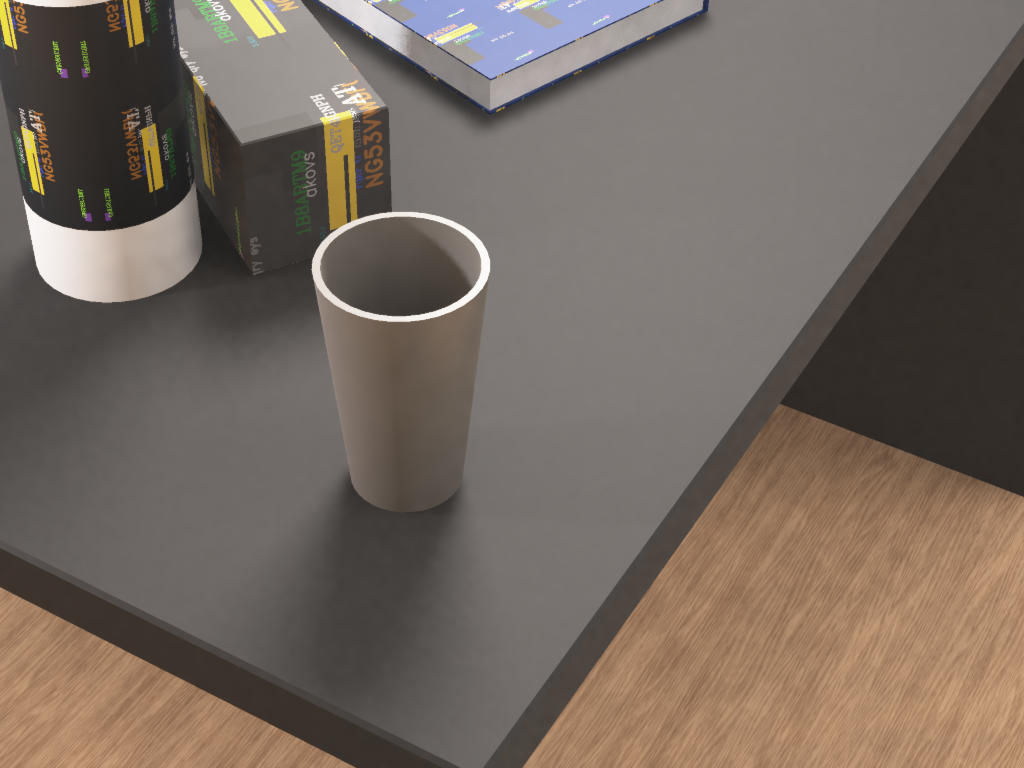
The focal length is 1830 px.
(1) Need the cup's length. Answer in mm.
Solution: Approximately 118 mm
(2) Find the distance between the cup and the camera. Answer in mm.
Solution: Approximately 662 mm
(3) Tell me if the cup is wider than 20 mm. Reply YES or NO.
Solution: YES
